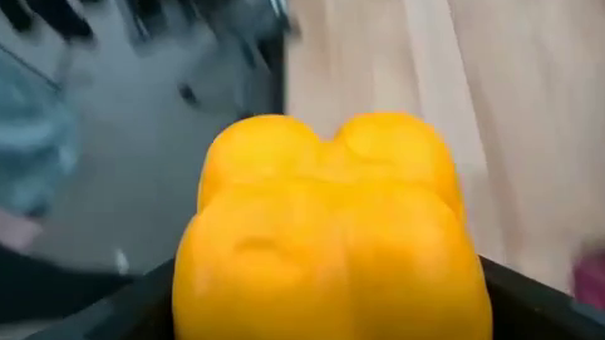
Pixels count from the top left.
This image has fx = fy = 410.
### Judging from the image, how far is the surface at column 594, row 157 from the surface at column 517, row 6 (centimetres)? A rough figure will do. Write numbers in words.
eighteen centimetres

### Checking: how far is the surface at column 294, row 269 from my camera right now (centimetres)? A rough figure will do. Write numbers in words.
seven centimetres

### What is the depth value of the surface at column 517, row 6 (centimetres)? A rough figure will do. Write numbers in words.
forty-three centimetres

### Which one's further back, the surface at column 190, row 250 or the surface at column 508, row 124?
the surface at column 508, row 124

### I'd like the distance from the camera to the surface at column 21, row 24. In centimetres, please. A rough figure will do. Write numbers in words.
fifty-five centimetres

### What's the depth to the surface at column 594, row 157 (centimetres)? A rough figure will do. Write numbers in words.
thirty-three centimetres

